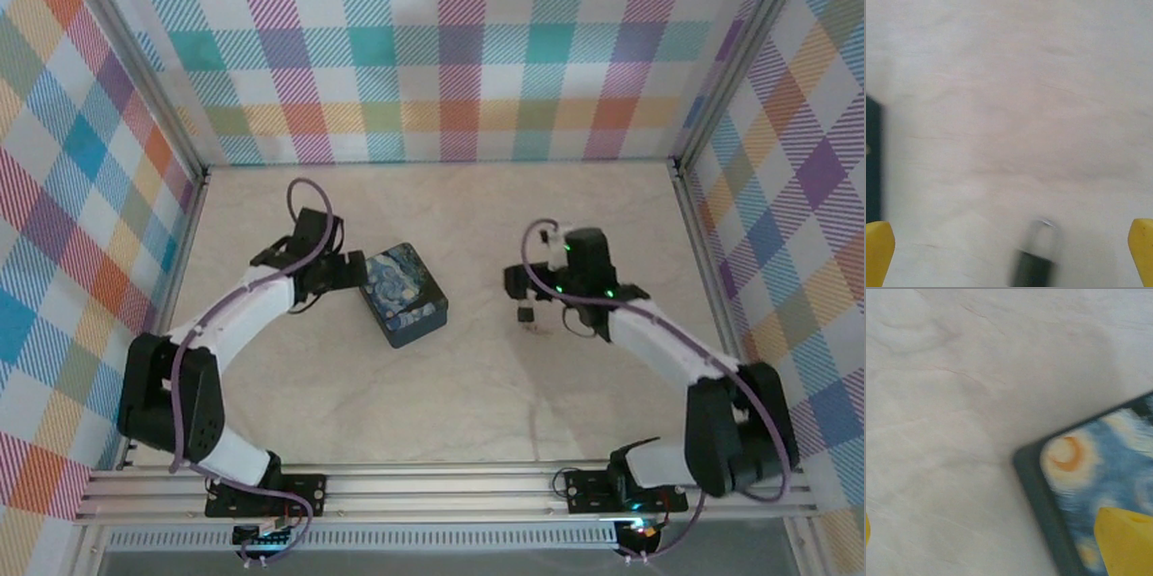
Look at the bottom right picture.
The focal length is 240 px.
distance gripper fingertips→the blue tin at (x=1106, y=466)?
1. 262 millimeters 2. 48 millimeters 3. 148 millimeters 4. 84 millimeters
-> 4
